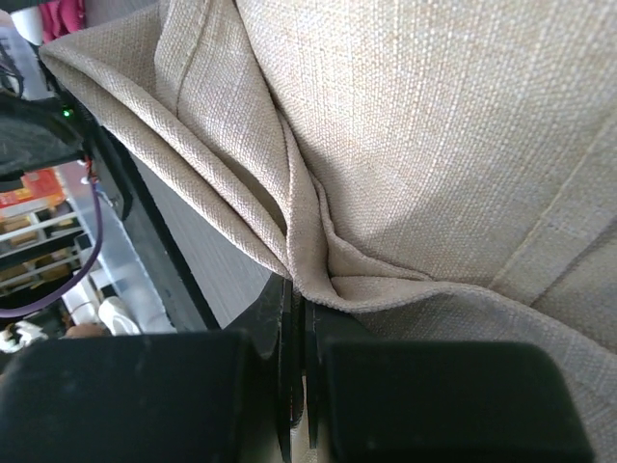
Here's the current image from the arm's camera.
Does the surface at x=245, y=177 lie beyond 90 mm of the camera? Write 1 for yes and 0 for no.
1
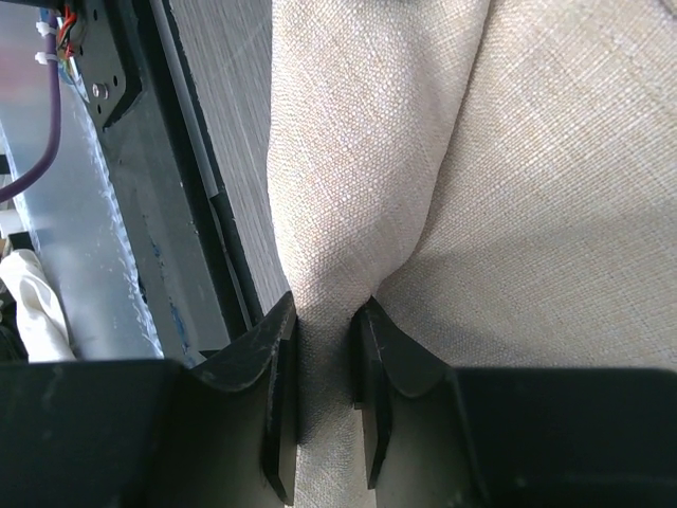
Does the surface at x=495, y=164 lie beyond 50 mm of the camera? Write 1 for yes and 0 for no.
1
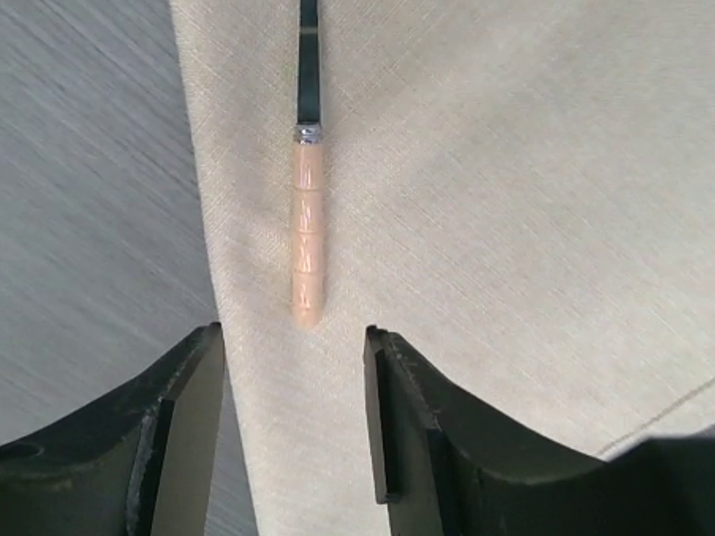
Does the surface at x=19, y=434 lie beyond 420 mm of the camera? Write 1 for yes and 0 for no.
0
